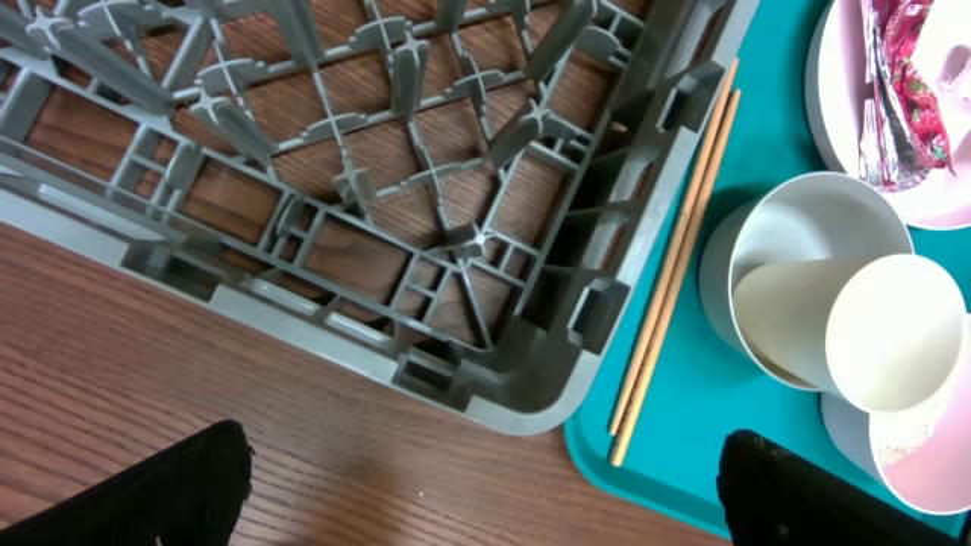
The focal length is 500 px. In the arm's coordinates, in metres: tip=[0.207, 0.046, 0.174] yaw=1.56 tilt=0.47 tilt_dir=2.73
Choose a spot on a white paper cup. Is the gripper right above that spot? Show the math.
White paper cup: pixel (895, 334)
Where the gripper would land: (430, 349)
Error right in the picture ≈ 0.214 m
Error up in the picture ≈ 0.005 m
Picture right, in the arm's axes = (cos(yaw), sin(yaw)) = (cos(1.56), sin(1.56)) = (0.011, 1.000)
Picture up, in the arm's axes = (-sin(yaw), cos(yaw)) = (-1.000, 0.011)
Move = error right · picture right + error up · picture up = 0.214 · (0.011, 1.000) + 0.005 · (-1.000, 0.011) = (-0.003, 0.214) m
Target = tip + move = (0.207, 0.046) + (-0.003, 0.214) = (0.204, 0.260) m
Length of the move = √((-0.003)² + 0.214²) = 0.214 m
Lined up (within 0.02 m)? 0.214 ≥ 0.02, so no
